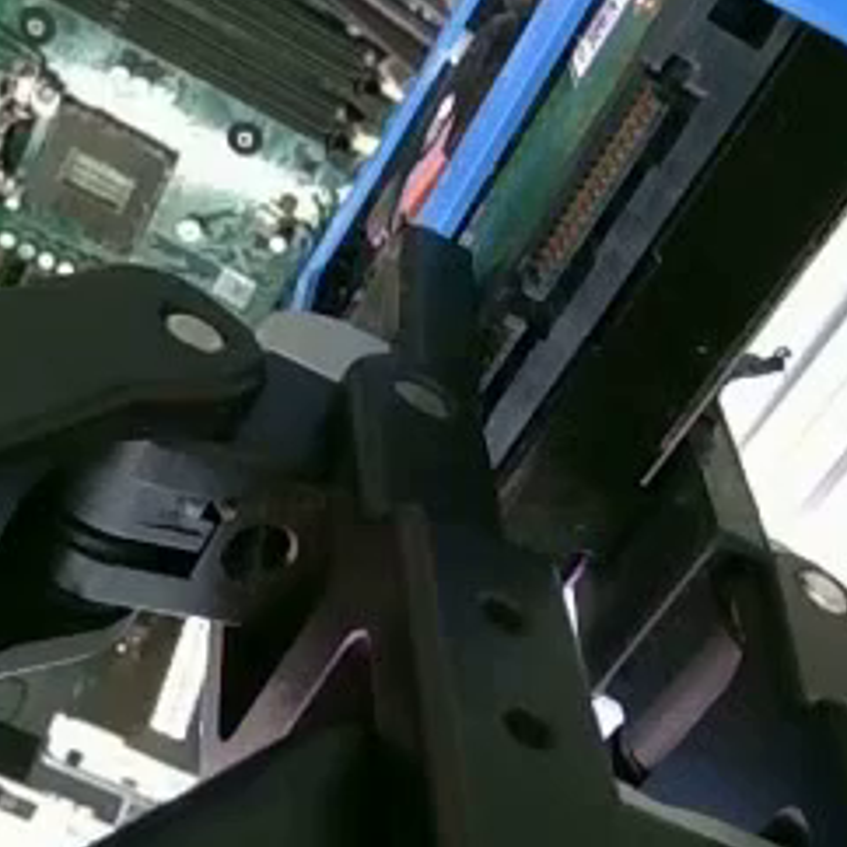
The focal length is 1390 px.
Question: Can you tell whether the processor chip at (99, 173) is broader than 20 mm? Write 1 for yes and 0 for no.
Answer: 1

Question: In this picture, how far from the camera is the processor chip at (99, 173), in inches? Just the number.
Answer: 18.4

